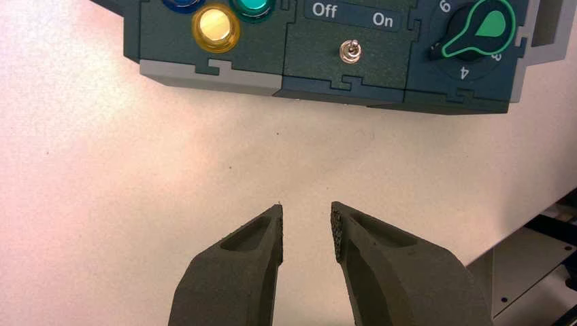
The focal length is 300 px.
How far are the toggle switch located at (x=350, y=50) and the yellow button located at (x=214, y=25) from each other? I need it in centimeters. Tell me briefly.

It comes to 10.1 cm.

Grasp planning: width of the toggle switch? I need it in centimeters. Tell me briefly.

It measures about 1.8 cm.

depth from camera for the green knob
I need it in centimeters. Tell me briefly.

Somewhere near 21.9 cm.

